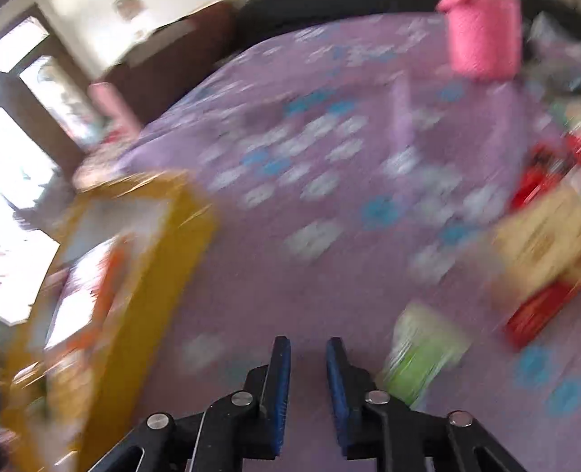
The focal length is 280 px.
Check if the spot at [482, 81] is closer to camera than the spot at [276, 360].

No.

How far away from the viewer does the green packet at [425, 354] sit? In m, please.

0.095

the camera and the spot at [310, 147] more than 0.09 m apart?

Yes.

